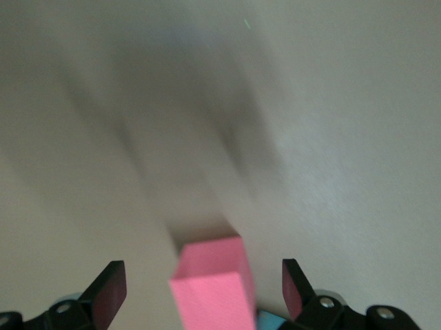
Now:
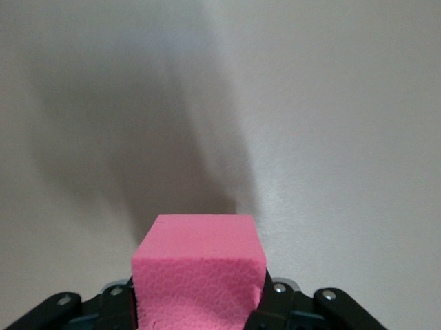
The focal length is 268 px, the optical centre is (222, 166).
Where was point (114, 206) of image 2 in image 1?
[176, 236]
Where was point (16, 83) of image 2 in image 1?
[102, 162]
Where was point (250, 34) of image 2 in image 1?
[259, 105]
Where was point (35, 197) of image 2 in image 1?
[125, 234]
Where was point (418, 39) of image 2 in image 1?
[406, 87]
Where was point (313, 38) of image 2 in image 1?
[311, 100]
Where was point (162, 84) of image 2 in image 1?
[198, 151]
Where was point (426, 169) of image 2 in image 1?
[422, 193]
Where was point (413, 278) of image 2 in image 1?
[416, 278]
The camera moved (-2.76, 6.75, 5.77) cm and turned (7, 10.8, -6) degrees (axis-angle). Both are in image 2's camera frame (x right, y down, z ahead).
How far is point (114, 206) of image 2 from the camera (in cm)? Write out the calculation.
Match in image 1: (176, 236)
Lens distortion: small
With the camera's turn undone = (176, 236) rotated by (-7, -10.8, 6) degrees = (109, 269)
Shift in y = 269 - 206 = 63 px
Pixels from centre = 269 - 166 = 103 px
Depth = (focal length · move down - pixels from centre · move ahead) / shift = (268 · 6.75 - 103 · 5.77) / 63 = (1809 - 594.31) / 63 = 1214.69 / 63 = 19.3 cm
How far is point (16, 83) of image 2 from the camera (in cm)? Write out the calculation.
Match in image 1: (102, 162)
Lens distortion: small
With the camera's turn undone = (102, 162) rotated by (-7, -10.8, 6) degrees = (34, 179)
Shift in y = 179 - 83 = 96 px
Pixels from centre = 179 - 166 = 13 px
Depth = (focal length · move down - pixels from centre · move ahead) / shift = (268 · 6.75 - 13 · 5.77) / 96 = (1809 - 75.01) / 96 = 1733.99 / 96 = 18.1 cm
